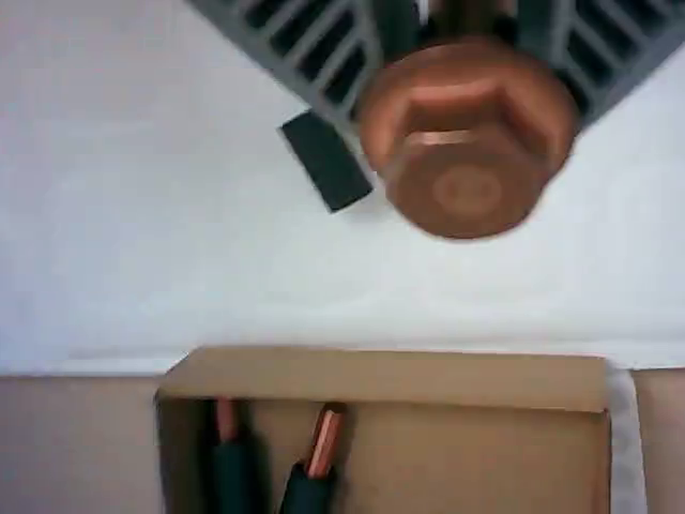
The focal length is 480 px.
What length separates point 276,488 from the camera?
0.322 m

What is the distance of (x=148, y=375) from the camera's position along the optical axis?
325 mm

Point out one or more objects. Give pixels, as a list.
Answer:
- copper bolt (466, 140)
- cardboard box (385, 379)

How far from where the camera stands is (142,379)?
0.325 meters
